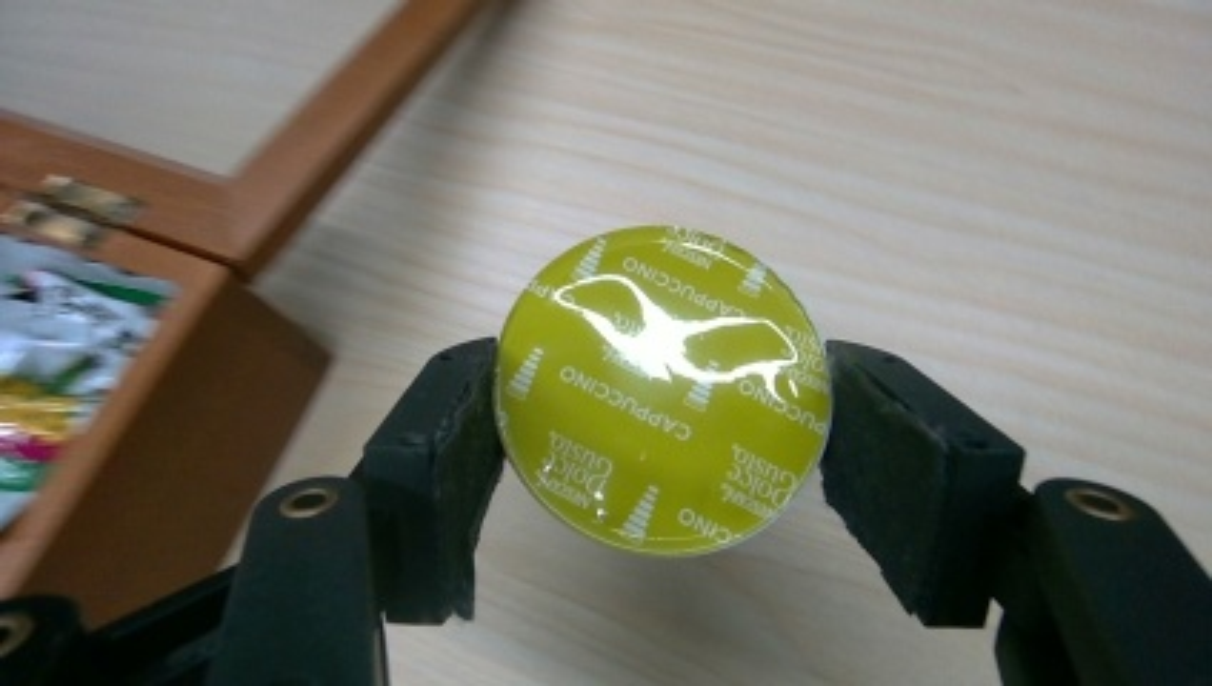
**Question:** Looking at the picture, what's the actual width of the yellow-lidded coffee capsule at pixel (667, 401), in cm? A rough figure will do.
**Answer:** 5 cm

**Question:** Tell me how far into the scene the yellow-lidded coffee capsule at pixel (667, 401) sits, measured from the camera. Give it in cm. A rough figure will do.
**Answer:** 8 cm

